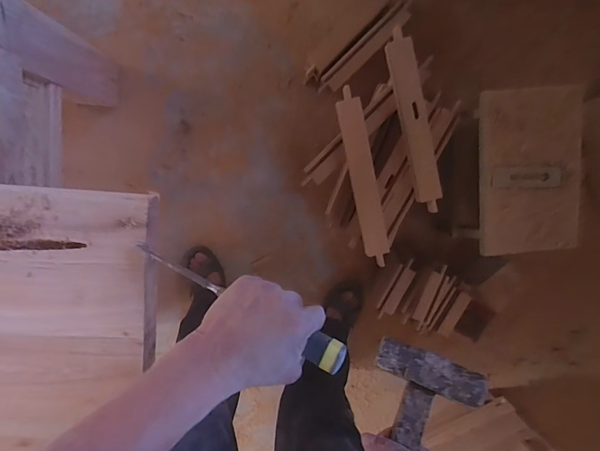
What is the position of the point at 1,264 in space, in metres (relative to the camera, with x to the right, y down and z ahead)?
(-0.343, 0.045, 0.423)

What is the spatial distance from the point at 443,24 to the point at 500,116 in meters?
0.43

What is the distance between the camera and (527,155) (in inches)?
30.31

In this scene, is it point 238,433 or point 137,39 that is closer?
point 137,39

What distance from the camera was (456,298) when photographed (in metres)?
0.97

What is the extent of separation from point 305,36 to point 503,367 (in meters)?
1.14

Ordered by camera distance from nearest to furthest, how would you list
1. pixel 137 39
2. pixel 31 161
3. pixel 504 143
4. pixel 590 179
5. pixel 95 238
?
pixel 95 238, pixel 31 161, pixel 504 143, pixel 137 39, pixel 590 179

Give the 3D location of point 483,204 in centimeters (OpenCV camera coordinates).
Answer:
(39.7, -4.5, 79.4)

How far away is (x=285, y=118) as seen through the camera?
3.346 ft

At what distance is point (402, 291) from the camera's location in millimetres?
954

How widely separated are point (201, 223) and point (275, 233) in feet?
0.69

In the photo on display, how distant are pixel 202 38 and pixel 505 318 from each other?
1167 millimetres

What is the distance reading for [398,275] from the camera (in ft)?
3.12

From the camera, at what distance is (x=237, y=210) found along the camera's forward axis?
41.46 inches

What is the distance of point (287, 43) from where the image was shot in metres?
0.98

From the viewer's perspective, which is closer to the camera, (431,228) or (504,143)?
(504,143)

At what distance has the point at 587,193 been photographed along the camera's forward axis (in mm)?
1071

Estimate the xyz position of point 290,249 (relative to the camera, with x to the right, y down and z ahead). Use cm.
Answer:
(-2.9, 7.0, 107.9)

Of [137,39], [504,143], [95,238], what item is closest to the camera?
[95,238]

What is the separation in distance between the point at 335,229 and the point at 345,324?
0.33 m

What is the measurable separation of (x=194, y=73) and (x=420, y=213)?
28.30 inches

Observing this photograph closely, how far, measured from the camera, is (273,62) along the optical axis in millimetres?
990
